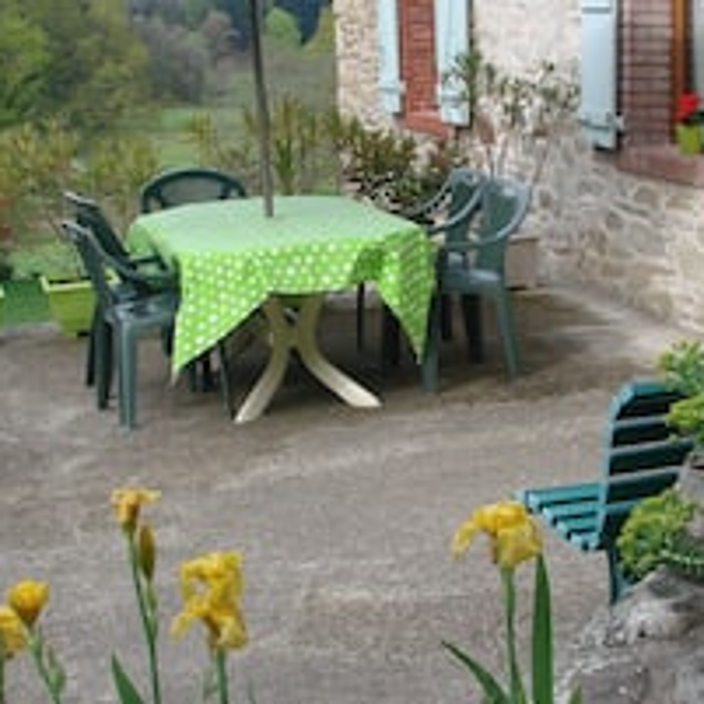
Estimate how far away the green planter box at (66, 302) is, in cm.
1057.8
